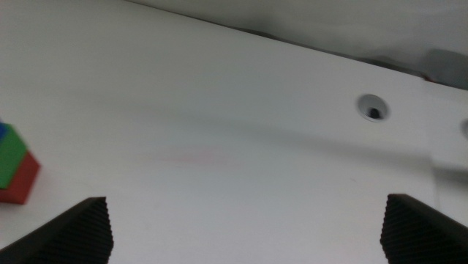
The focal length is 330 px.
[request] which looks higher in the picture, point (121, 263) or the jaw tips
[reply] In the picture, the jaw tips appear higher than point (121, 263).
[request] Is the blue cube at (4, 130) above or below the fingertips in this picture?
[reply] In the picture, the blue cube at (4, 130) is above the fingertips.
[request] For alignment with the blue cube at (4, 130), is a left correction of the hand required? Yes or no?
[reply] Yes.
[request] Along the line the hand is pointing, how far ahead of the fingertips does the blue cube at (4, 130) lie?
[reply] 198 mm along the approach axis.
